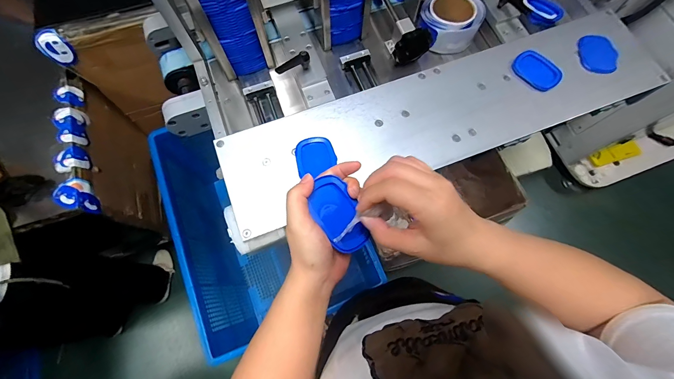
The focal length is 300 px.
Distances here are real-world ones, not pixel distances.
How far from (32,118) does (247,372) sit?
1.104m

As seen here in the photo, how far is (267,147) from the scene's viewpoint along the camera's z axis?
49.5cm

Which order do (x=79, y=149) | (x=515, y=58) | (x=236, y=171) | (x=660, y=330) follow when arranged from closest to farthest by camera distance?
(x=660, y=330), (x=236, y=171), (x=515, y=58), (x=79, y=149)

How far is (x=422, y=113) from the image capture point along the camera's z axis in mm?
515

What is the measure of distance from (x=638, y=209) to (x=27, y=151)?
8.230 feet

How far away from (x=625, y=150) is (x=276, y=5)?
1.699 m

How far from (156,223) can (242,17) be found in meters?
0.831

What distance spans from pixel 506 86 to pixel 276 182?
1.437 ft

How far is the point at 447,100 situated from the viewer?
52.1cm

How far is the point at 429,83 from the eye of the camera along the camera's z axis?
52.6 centimetres

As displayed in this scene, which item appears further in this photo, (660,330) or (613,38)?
(613,38)

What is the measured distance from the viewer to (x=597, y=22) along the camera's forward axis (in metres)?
0.572

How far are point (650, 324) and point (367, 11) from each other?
1.907ft

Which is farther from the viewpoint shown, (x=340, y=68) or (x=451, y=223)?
(x=340, y=68)

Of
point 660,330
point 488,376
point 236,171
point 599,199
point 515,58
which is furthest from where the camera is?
point 599,199

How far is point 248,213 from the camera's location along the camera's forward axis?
1.510ft

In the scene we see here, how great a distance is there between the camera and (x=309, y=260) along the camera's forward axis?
27.1 cm

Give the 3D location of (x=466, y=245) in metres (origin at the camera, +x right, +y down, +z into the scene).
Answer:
(0.110, 0.048, 0.253)

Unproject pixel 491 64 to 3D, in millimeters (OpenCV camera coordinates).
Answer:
(280, -226, 537)

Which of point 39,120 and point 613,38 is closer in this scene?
point 613,38

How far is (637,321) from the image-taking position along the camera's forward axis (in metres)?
0.258

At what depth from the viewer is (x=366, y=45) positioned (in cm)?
60.2

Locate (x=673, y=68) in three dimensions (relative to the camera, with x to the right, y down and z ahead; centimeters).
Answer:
(109.2, -39.4, 96.5)
